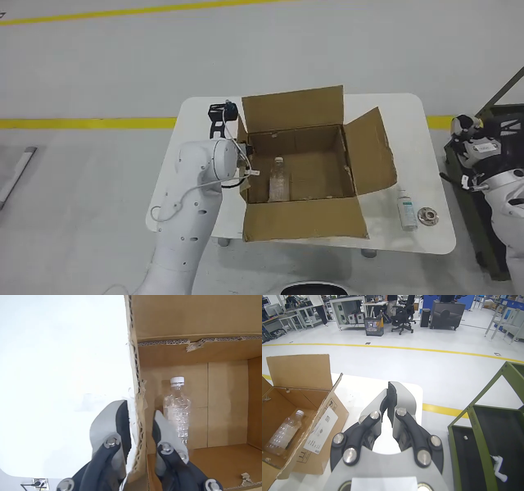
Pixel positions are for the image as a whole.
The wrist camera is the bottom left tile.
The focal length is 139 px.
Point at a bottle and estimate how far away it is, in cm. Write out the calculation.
Pixel: (178, 410)
Opposite edges: (163, 410), (190, 411)
Size in the image = √((190 − 163)² + (411 − 410)²) = 27 px
Real size ≈ 6.3 cm
Depth = focal length × real size ÷ size in the image = 139 × 6.3 ÷ 27 = 32.4 cm
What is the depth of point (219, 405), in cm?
35.2
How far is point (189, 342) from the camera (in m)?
0.188
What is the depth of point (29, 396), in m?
0.327
